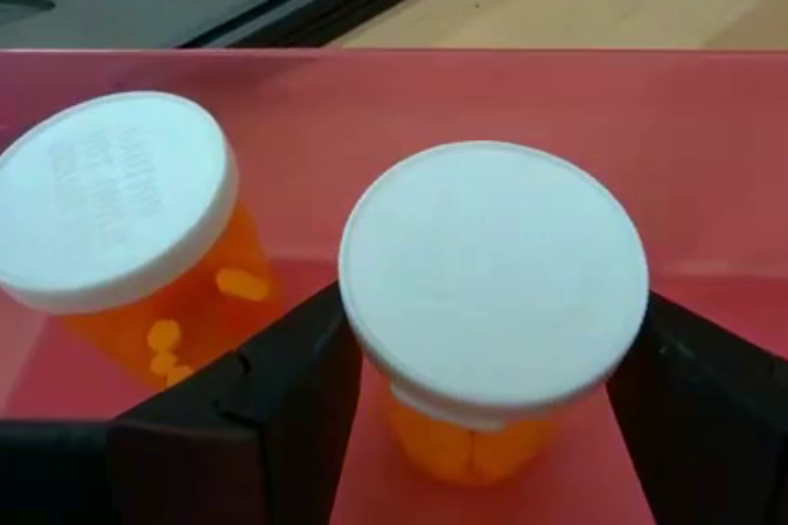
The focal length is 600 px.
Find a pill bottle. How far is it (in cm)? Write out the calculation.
Pixel: (494, 265)
Edges: (365, 352), (641, 246)
Apparent span = √((641 - 365)² + (352 - 246)²) = 296 px
Real span ≈ 3.8 cm
Depth = focal length × real span / apparent span = 600 × 3.8 / 296 = 7.7 cm
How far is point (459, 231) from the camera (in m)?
0.078
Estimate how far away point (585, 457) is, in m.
0.131
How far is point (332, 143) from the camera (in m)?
0.143
